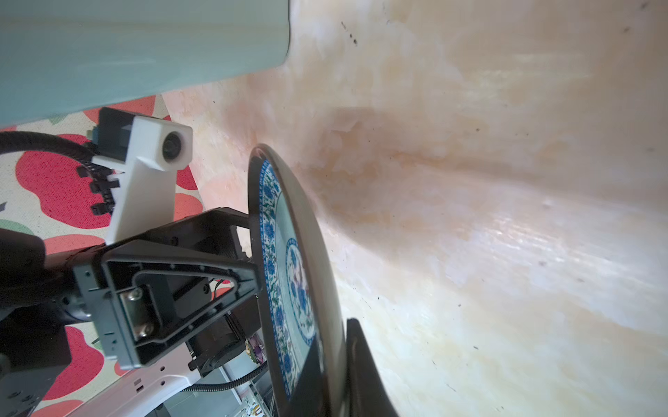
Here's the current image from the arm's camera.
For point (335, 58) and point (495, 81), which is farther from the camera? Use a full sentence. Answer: Of point (335, 58) and point (495, 81), the more remote from the camera is point (335, 58).
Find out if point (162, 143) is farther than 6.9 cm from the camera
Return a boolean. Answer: True
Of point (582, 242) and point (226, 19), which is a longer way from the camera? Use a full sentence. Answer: Comparing point (226, 19) and point (582, 242), the more distant object is point (226, 19).
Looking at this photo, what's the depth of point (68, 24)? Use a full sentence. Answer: The range from the camera to point (68, 24) is 8.3 cm.
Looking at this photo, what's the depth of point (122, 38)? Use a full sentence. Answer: The estimated depth of point (122, 38) from the camera is 9.5 cm.
